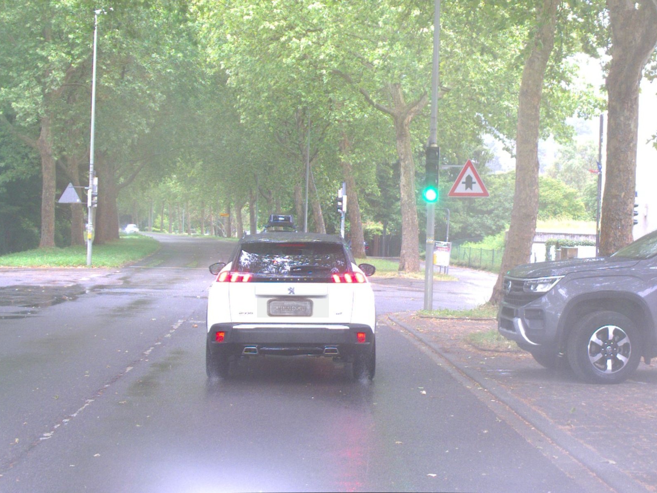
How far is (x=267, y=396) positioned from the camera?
45.1 ft

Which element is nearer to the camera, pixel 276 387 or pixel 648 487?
pixel 648 487

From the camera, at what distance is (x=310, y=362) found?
1412 centimetres

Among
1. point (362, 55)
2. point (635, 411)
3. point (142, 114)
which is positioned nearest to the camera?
point (635, 411)

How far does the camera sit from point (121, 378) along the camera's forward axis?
14.6 meters

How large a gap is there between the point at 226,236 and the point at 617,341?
13.9 ft

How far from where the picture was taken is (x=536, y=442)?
10605 mm

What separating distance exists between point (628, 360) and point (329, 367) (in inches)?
123

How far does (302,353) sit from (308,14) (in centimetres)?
3344

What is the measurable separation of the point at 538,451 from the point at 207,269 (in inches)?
188

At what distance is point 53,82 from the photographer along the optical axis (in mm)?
59883

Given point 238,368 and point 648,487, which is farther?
point 238,368

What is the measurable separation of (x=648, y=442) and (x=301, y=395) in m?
4.03

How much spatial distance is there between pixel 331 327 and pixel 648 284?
134 inches

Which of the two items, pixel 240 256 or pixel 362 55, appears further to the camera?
pixel 362 55

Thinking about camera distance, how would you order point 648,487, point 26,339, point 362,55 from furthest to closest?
point 362,55 → point 26,339 → point 648,487

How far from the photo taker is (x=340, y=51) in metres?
44.3

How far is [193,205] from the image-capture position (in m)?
13.9

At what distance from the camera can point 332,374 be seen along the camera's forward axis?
45.8ft

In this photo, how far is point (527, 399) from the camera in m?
13.2

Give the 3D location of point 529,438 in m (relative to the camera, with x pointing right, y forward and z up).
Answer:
(1.55, 10.82, -1.47)

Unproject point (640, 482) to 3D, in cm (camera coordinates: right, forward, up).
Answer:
(197, 884, -148)

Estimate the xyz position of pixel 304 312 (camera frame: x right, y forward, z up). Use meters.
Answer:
(-0.24, 13.88, -0.65)
